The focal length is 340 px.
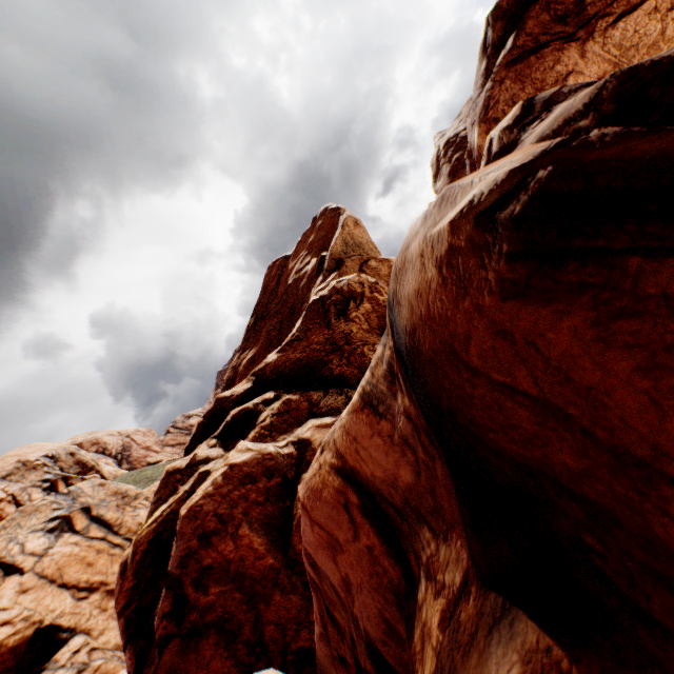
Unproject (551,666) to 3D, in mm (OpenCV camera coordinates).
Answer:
(1586, 2436, 2494)

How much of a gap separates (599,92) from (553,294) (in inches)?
215

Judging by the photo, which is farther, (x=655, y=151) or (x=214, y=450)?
(x=214, y=450)

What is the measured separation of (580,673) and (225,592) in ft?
29.8

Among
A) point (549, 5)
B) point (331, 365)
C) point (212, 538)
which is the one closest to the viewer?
point (212, 538)

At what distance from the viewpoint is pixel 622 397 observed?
6.73 ft

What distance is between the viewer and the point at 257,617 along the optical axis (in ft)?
28.7

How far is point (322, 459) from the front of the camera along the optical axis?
6969mm

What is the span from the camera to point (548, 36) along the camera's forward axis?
2156cm

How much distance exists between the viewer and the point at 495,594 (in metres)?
3.22

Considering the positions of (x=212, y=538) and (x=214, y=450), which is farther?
(x=214, y=450)

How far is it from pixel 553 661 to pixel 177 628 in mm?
9848

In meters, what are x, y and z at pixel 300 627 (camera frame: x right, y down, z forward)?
(-0.93, 7.43, 8.62)

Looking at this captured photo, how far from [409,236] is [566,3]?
27492 millimetres

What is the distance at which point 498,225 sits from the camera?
2789mm

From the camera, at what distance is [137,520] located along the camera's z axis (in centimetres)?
2811

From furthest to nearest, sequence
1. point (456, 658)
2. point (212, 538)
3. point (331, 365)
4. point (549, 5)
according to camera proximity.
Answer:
point (549, 5) > point (331, 365) > point (212, 538) > point (456, 658)

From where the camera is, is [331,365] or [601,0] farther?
[601,0]

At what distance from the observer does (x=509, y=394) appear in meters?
2.91

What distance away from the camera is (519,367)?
2.79m

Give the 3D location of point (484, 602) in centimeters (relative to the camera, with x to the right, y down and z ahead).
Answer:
(143, 257, 325)

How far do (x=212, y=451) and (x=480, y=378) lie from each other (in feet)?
40.1

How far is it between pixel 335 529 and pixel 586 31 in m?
29.6
